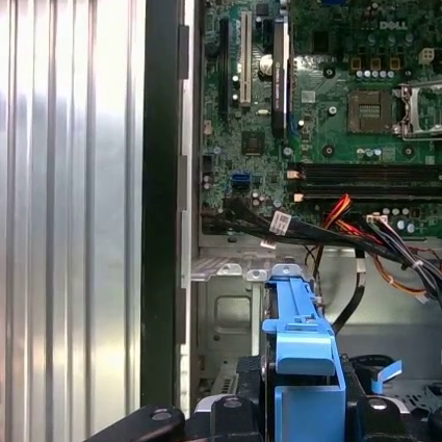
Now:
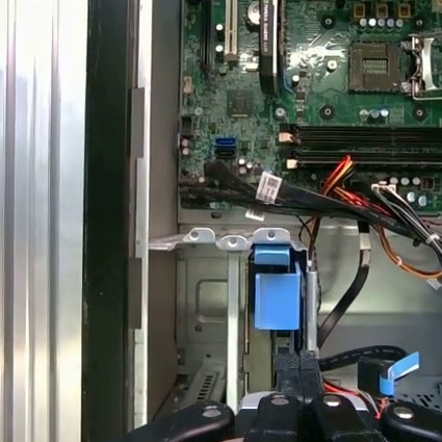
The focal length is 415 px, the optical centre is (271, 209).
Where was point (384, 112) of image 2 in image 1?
[377, 151]
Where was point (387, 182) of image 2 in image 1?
[380, 213]
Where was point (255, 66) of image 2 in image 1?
[266, 111]
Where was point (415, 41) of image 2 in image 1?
[404, 89]
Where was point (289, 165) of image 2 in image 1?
[296, 199]
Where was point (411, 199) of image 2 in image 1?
[401, 226]
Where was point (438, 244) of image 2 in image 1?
[422, 269]
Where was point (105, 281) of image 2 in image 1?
[158, 307]
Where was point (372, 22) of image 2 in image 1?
[367, 73]
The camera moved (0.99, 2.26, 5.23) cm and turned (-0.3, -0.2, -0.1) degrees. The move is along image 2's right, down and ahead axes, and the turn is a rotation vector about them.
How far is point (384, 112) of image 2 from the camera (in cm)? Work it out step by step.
In image 1: (377, 151)
Lens distortion: small
Corrected for the turn = (377, 151) rotated by (0.3, 0.2, 0.1) degrees = (379, 149)
Parallax in y = 149 - 112 = 37 px
Pixels from centre = 149 - 209 = -60 px
Depth = (focal length × move down - pixels from centre × move ahead) / parallax = (415 × 2.26 - (-60) × 5.23) / 37 = (937.9 - (-313.8)) / 37 = 1251.7 / 37 = 33.8 cm
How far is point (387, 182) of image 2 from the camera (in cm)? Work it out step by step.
In image 1: (380, 213)
Lens distortion: small
Corrected for the turn = (380, 213) rotated by (0.3, 0.2, 0.1) degrees = (382, 211)
Parallax in y = 211 - 182 = 29 px
Pixels from centre = 211 - 209 = 2 px
Depth = (focal length × move down - pixels from centre × move ahead) / parallax = (415 × 2.26 - 2 × 5.23) / 29 = (937.9 - 10.46) / 29 = 927.44 / 29 = 32.0 cm
